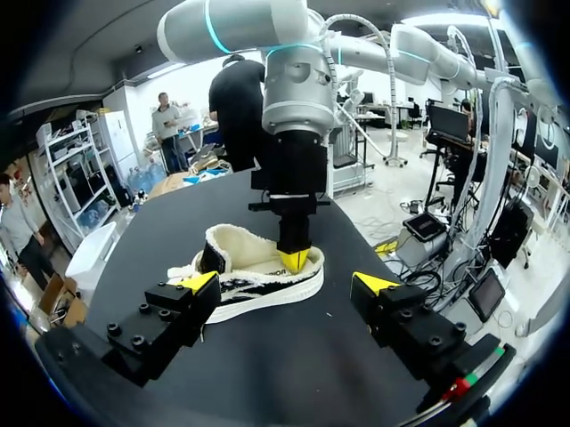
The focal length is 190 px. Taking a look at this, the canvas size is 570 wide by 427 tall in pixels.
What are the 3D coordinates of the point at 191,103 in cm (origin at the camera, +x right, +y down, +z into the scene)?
(-221.3, -244.8, 345.4)

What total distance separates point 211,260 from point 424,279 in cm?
113.4

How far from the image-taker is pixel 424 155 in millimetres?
2713

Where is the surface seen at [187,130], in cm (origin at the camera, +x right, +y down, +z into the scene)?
(-220.6, -175.9, 351.4)

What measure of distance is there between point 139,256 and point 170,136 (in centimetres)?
282.3

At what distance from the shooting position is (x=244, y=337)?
0.21 metres

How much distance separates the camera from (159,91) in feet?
9.93

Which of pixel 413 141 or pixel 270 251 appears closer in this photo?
pixel 270 251

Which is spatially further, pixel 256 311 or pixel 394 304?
pixel 256 311

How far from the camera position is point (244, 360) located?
0.18 metres

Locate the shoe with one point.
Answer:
[245,268]

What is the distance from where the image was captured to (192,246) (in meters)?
0.39

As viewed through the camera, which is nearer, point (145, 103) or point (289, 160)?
point (289, 160)

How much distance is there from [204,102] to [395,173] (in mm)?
4137

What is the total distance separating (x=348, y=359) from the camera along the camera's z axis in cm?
16.8

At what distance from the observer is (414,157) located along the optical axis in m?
2.64

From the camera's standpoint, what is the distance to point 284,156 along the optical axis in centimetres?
22.6

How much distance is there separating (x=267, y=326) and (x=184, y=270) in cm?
13.9
